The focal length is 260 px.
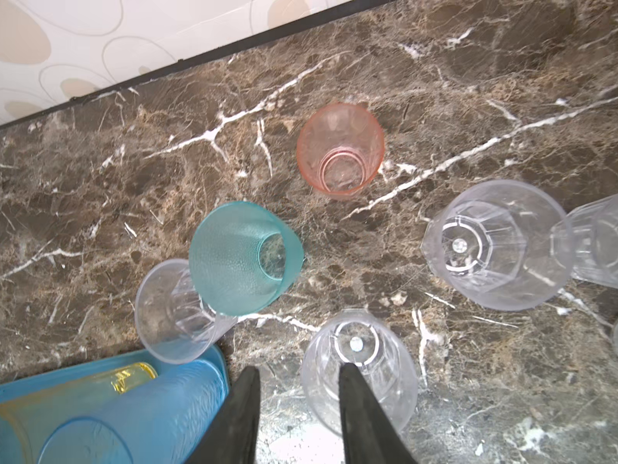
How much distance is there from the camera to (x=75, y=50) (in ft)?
1.085

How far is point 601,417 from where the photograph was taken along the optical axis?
0.241 meters

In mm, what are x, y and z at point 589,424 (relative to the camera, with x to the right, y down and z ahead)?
(251, 161, 242)

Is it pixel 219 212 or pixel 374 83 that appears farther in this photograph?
pixel 374 83

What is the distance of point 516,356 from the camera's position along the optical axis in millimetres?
255

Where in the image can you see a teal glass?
(238, 257)

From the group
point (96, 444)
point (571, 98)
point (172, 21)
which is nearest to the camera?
point (96, 444)

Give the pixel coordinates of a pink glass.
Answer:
(341, 151)

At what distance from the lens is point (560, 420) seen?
24.6cm

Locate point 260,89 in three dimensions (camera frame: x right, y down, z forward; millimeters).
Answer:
(-61, -167, 322)

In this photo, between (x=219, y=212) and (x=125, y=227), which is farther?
(x=125, y=227)

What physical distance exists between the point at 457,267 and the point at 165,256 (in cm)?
34.0

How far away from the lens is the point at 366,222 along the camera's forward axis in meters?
0.288

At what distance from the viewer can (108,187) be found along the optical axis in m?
0.352

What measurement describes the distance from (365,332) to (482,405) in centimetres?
12.3

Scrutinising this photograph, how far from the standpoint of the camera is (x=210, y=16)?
32.3 centimetres

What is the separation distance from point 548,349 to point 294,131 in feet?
1.078

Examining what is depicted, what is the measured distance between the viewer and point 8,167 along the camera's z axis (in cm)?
38.8

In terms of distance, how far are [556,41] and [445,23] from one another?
0.106 metres
